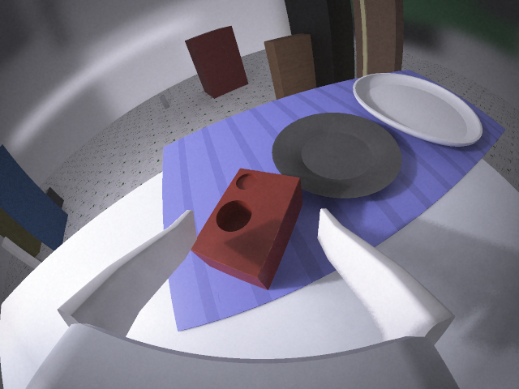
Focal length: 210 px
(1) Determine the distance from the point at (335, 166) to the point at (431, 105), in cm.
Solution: Around 27.2 cm
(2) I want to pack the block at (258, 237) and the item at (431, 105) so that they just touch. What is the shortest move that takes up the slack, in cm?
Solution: Around 17.1 cm
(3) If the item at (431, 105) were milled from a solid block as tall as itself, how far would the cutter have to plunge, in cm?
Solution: Around 1.8 cm
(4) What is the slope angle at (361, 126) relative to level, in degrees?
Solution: Around 19 deg
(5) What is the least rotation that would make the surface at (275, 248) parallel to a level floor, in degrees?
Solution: Around 89 deg
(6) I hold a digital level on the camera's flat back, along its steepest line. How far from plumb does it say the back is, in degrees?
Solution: Around 49 deg
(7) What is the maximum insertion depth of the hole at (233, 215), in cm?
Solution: Around 2.2 cm
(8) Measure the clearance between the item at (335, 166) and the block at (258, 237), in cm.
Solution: Around 0.5 cm
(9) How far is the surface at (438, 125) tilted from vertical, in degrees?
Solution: Around 90 deg
